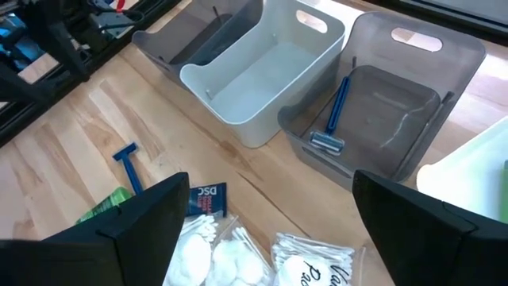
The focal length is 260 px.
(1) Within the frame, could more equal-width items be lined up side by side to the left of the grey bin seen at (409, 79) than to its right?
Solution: yes
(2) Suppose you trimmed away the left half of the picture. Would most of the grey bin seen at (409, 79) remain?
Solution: yes
